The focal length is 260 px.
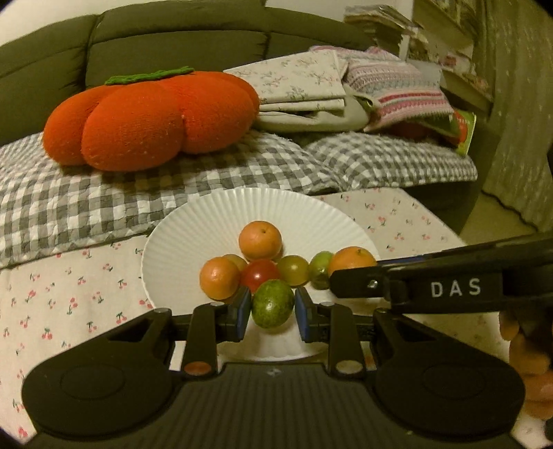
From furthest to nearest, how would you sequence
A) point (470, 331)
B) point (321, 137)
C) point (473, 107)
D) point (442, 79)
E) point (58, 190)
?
1. point (473, 107)
2. point (442, 79)
3. point (321, 137)
4. point (58, 190)
5. point (470, 331)

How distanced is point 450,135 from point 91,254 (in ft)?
2.807

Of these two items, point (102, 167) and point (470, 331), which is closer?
point (470, 331)

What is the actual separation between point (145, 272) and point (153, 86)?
23.7 centimetres

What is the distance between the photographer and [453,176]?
1.733 ft

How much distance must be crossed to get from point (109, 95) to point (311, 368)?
0.350 metres

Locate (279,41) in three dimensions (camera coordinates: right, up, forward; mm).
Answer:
(22, 644, 698)

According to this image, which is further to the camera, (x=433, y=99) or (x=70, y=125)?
(x=433, y=99)

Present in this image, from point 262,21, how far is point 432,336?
0.933 metres

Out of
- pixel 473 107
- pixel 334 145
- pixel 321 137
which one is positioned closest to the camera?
pixel 334 145

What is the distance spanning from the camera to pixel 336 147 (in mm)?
471

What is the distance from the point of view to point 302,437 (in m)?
0.038

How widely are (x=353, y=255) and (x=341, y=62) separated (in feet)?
1.851

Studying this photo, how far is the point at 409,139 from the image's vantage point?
0.585 metres

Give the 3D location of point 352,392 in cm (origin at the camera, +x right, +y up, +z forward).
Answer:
(1.9, -3.8, 5.0)

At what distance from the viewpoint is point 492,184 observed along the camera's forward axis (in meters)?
1.438

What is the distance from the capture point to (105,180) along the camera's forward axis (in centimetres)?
26.8

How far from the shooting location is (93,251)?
0.239 meters

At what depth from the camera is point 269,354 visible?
0.479ft

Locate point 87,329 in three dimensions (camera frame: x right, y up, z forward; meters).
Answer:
(-0.161, -0.085, 0.169)

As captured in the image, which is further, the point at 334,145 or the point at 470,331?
the point at 334,145

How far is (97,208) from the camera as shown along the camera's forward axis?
24.9 cm

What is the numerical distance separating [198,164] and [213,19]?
0.627 metres
